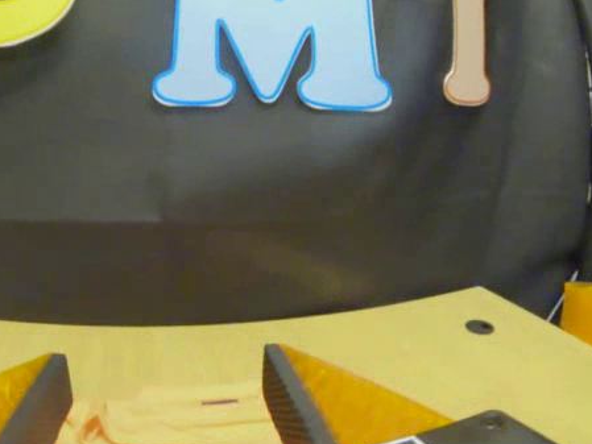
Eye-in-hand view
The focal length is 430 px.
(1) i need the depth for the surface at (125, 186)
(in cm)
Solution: 55.4 cm or so.
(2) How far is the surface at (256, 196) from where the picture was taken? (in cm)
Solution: The depth is 62.8 cm.
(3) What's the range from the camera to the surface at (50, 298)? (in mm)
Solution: The camera is 562 mm from the surface at (50, 298).
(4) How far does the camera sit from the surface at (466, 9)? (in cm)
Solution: Depth: 68.4 cm.
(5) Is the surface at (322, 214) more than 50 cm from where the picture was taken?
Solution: yes
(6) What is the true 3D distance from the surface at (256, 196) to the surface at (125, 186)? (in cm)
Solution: Close to 19.4 cm.
